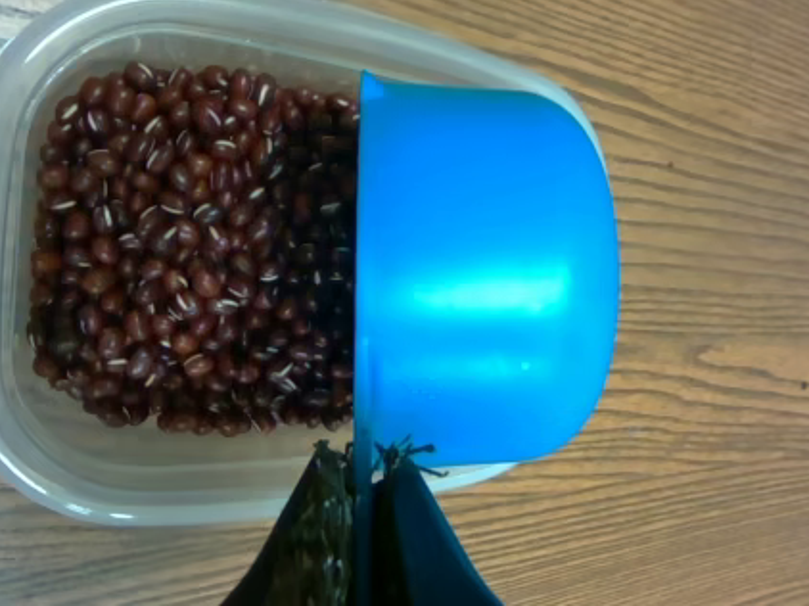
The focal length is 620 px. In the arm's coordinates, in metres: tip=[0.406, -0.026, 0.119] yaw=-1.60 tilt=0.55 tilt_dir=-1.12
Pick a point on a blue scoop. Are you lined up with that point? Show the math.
Blue scoop: at (487, 229)
Where the gripper would land: (243, 349)
Offset right in the picture ≈ 0.027 m
Offset up in the picture ≈ 0.037 m
Picture right, in the arm's axes = (cos(yaw), sin(yaw)) = (cos(-1.60), sin(-1.60)) = (-0.029, -1.000)
Picture up, in the arm's axes = (-sin(yaw), cos(yaw)) = (1.000, -0.029)
Move = offset right × picture right + offset up × picture up = 0.027 × (-0.029, -1.000) + 0.037 × (1.000, -0.029) = (0.036, -0.028) m
Goal = tip + move = (0.406, -0.026) + (0.036, -0.028) = (0.442, -0.054) m
Distance to move = √(0.036² + (-0.028)²) = 0.046 m
Lined up (within 0.02 m)? 0.046 ≥ 0.02, so no
